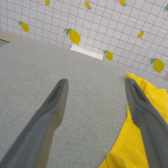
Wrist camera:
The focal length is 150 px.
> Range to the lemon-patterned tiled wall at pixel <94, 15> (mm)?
Maybe 813 mm.
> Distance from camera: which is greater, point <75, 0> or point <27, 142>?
Point <75, 0>, by depth.
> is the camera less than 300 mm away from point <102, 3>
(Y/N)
N.
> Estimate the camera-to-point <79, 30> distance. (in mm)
About 884 mm from the camera.
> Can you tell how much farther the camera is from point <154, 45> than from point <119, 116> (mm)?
Around 578 mm, I think.
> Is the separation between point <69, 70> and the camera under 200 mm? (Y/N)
N.
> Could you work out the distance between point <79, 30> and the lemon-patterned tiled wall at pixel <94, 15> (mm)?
The distance is about 130 mm.
